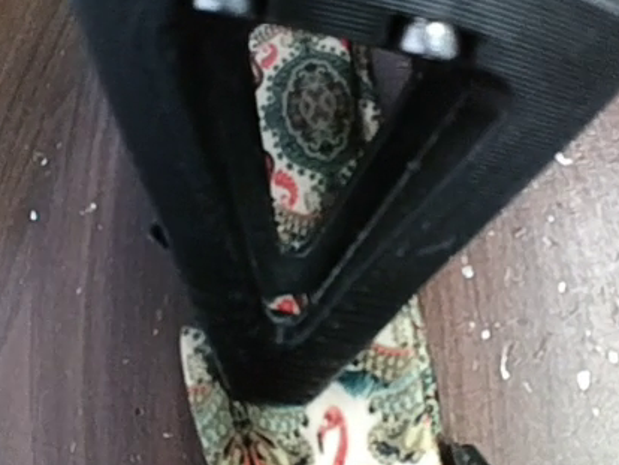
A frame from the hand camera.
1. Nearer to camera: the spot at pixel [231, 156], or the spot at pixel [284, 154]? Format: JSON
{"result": "spot at pixel [231, 156]"}
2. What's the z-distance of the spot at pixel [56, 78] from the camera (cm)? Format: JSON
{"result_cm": 18.1}
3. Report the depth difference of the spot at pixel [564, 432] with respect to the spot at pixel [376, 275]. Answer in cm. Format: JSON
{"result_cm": 2.6}
